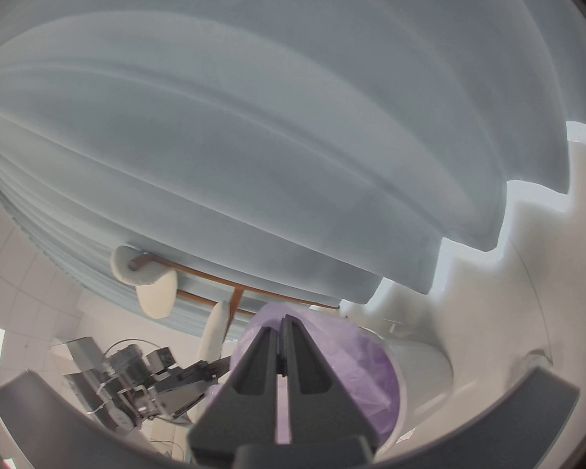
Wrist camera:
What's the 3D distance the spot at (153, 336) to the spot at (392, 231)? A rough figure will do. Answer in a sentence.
They're about 371cm apart.
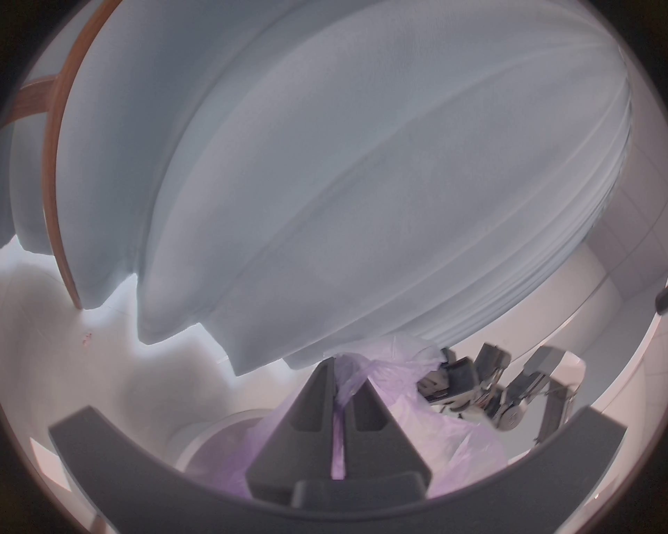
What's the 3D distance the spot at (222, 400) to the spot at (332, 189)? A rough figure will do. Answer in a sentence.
They're about 47cm apart.
